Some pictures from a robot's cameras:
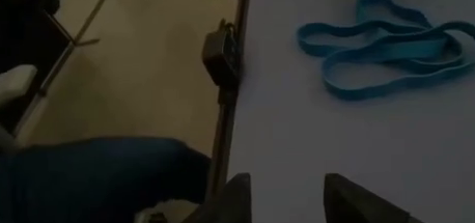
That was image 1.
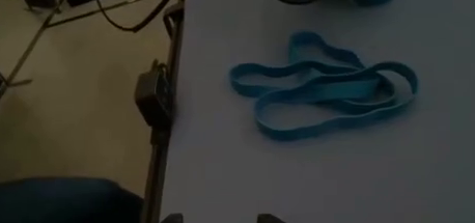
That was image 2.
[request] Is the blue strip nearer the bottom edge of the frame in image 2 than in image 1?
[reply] yes
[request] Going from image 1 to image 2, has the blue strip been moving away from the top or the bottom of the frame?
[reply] the top
